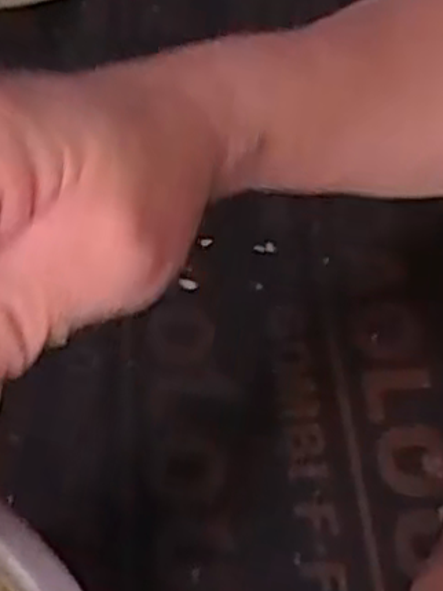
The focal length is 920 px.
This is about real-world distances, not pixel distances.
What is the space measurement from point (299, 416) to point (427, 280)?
0.277 feet

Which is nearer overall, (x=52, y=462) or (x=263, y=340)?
(x=52, y=462)

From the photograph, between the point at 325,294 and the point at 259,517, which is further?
the point at 325,294

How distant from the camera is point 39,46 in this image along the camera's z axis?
45.4 centimetres

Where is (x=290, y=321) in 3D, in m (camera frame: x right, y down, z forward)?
(0.028, 0.010, 0.377)

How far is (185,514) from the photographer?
1.074 feet

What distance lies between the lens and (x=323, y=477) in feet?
1.111

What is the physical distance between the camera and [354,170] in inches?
11.32

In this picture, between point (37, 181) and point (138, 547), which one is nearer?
point (37, 181)

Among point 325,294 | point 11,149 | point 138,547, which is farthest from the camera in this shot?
point 325,294

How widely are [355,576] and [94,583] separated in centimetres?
8.6

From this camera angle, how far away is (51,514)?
1.043 ft

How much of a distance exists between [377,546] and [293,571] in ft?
0.099

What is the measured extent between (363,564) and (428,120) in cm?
14.8

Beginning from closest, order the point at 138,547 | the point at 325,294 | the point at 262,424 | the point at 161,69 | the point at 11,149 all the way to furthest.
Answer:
1. the point at 11,149
2. the point at 161,69
3. the point at 138,547
4. the point at 262,424
5. the point at 325,294

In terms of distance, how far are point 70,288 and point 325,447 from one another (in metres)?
0.180

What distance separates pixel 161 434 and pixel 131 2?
242 millimetres

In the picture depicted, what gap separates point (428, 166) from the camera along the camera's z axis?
0.995 ft

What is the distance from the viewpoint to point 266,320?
37.7 centimetres

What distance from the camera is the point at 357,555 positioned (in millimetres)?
324

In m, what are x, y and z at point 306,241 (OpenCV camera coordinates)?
(0.036, -0.023, 0.392)

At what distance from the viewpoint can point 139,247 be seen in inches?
7.49

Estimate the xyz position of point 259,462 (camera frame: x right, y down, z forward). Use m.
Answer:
(0.013, 0.059, 0.342)
